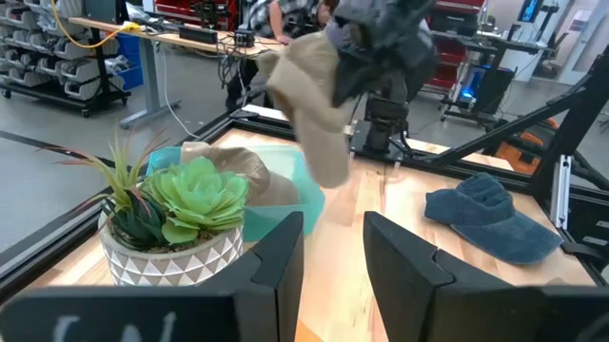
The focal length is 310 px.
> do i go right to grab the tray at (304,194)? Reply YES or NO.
NO
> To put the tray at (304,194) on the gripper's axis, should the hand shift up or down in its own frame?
down
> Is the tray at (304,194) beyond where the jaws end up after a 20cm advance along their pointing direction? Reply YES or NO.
YES
